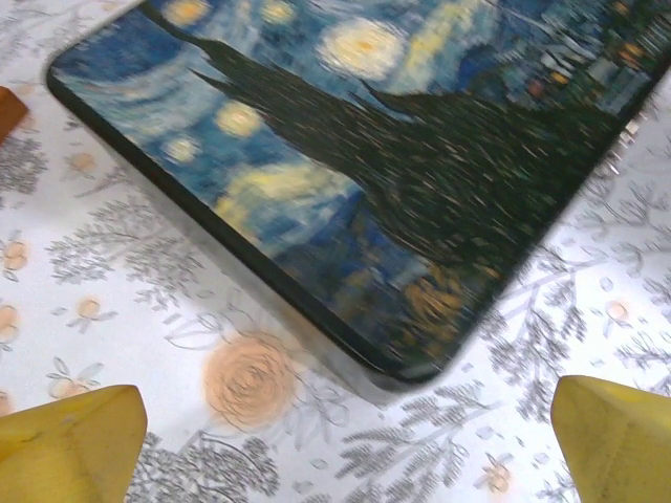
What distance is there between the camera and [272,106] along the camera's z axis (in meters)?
0.137

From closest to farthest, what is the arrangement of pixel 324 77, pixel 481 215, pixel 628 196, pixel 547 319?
1. pixel 481 215
2. pixel 324 77
3. pixel 547 319
4. pixel 628 196

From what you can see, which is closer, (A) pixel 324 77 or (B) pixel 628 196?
(A) pixel 324 77

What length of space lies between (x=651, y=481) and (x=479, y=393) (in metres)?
0.115

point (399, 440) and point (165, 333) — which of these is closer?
point (399, 440)

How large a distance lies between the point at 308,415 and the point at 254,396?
1.01 inches

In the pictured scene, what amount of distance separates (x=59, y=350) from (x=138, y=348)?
1.51 inches

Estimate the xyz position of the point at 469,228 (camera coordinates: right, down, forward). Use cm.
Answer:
(3.7, -0.7, 11.6)

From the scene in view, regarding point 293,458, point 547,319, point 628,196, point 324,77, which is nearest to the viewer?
point 324,77

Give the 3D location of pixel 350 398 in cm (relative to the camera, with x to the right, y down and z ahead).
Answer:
(0.5, 6.4, 17.8)

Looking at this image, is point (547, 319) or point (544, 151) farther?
point (547, 319)

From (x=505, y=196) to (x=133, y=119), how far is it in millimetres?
123

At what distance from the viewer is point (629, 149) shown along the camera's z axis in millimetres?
230

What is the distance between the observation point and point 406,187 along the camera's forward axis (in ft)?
0.402

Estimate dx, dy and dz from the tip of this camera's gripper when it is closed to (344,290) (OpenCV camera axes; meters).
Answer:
(0.000, -0.024, 0.016)

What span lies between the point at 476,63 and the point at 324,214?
8.0 cm

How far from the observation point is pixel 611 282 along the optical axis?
0.647 ft

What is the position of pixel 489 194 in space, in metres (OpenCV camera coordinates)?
(0.044, -0.017, 0.121)

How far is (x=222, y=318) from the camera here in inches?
7.69

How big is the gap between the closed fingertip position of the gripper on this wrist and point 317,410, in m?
0.090

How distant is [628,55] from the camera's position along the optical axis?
5.60 inches

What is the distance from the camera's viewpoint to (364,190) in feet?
0.401

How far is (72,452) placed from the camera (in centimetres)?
7.2

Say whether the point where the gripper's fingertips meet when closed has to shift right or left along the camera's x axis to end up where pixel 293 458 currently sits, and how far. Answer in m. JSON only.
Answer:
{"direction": "left", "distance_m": 0.021}

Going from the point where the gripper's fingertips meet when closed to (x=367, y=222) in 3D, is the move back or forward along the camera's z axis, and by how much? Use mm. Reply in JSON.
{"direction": "forward", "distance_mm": 24}

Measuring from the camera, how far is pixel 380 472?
16.6 centimetres

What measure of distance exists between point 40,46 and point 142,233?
0.590 ft
